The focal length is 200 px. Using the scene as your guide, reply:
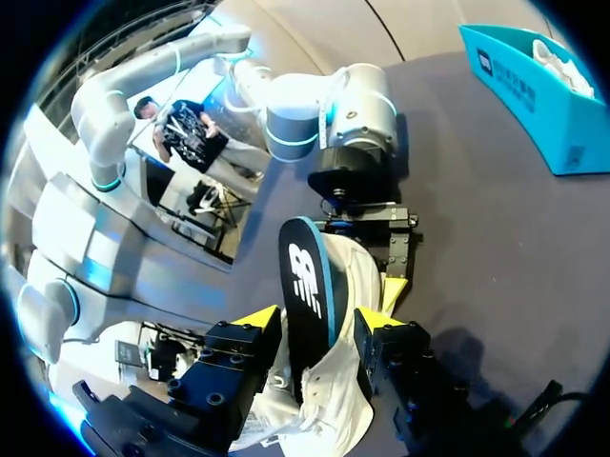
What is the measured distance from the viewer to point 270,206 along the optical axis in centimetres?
45.9

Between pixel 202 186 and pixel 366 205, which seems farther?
pixel 202 186

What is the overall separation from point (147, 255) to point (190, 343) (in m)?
0.828

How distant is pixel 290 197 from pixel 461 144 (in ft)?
1.147

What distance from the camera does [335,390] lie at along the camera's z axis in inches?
4.74

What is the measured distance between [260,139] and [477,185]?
247.0 centimetres

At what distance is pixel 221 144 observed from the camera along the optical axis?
1.355m

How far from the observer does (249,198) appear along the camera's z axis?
1.826m

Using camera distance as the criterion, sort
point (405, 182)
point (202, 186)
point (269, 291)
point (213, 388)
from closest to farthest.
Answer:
point (213, 388) → point (405, 182) → point (269, 291) → point (202, 186)

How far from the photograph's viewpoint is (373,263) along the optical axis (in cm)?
18.9

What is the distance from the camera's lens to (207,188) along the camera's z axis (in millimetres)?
2060

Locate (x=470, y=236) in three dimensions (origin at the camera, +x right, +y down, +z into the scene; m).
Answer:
(0.177, 0.003, 0.186)

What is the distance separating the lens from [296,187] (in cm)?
42.9

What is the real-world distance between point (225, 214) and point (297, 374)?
244.2cm

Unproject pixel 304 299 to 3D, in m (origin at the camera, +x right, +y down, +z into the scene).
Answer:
(-0.012, 0.054, 0.159)

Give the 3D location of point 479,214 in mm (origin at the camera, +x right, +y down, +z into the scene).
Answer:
(196, -24, 186)

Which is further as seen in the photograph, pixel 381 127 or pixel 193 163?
pixel 193 163

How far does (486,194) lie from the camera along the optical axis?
18.7 centimetres

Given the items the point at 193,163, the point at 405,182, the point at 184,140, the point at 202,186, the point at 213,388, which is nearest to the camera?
the point at 213,388

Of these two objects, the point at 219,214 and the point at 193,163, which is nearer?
the point at 193,163

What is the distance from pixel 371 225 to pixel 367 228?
0.011m

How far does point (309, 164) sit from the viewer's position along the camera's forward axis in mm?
441

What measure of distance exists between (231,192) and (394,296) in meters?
2.402
